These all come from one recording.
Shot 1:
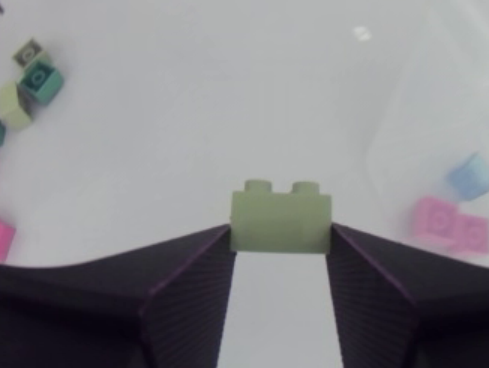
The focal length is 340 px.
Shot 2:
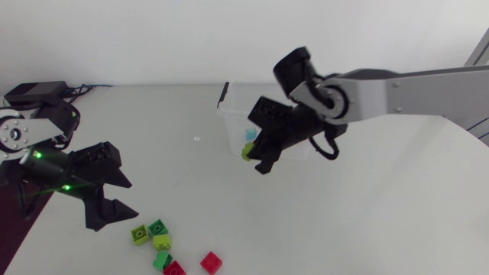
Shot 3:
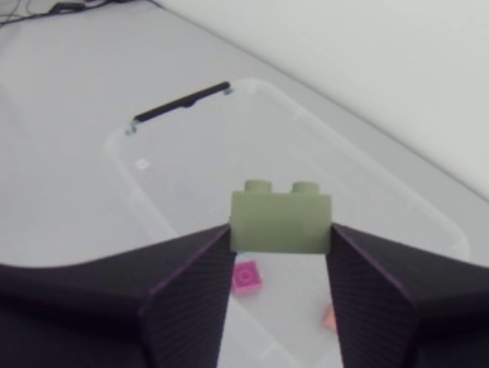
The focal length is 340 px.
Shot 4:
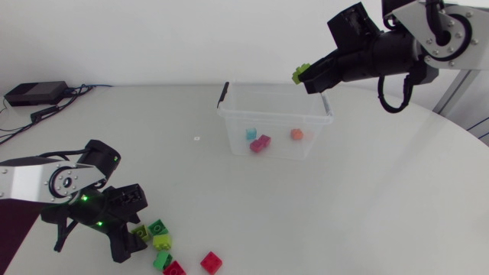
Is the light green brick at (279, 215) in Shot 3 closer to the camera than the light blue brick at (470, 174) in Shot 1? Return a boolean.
true

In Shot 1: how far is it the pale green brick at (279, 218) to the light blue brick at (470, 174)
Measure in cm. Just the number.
10.1

